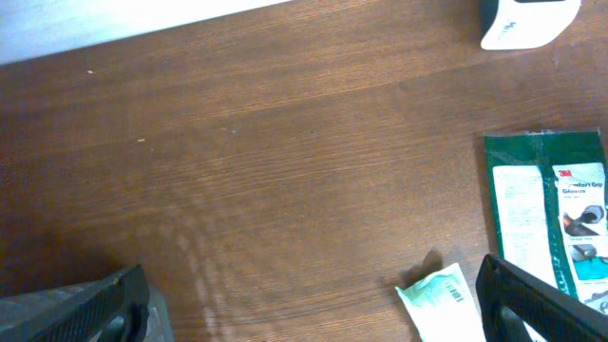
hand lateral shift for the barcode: 16.7 cm right
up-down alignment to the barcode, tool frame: 19.9 cm down
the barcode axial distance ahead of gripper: 18.0 cm
